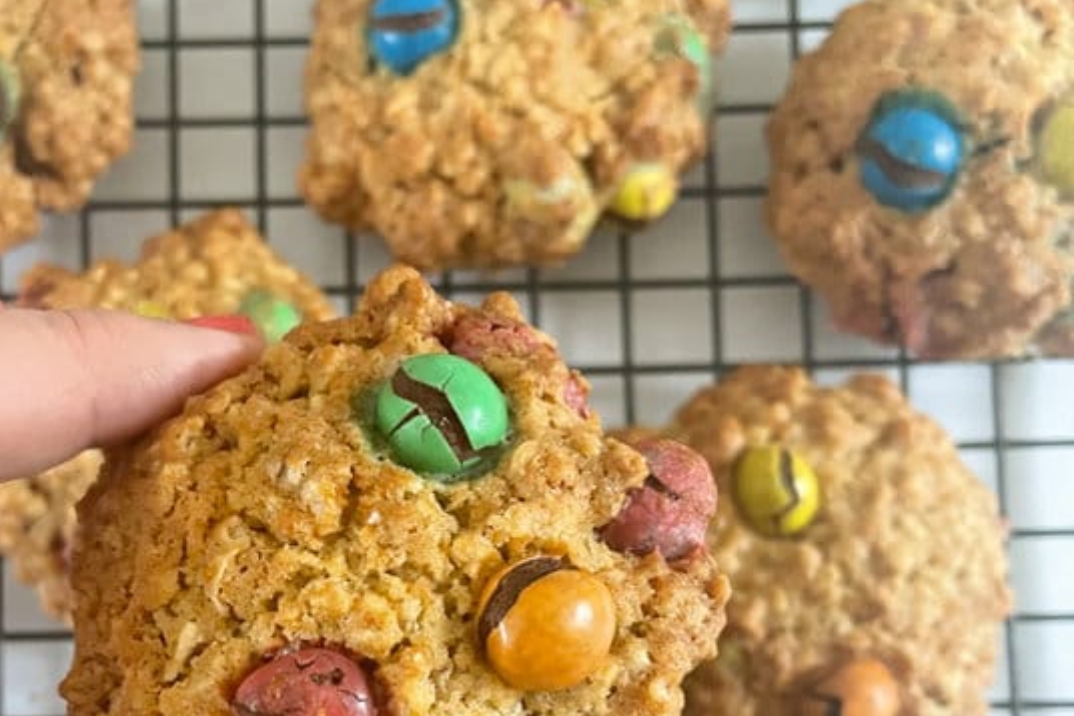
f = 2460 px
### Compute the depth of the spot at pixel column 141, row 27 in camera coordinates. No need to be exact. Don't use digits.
thirty-five centimetres

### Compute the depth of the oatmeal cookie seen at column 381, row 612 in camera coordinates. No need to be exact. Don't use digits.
twenty-three centimetres

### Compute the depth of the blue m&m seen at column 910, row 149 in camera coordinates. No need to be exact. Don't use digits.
thirty-one centimetres

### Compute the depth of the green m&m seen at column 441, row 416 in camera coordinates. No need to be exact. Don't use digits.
twenty-three centimetres

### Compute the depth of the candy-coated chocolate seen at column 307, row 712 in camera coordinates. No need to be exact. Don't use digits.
twenty-two centimetres

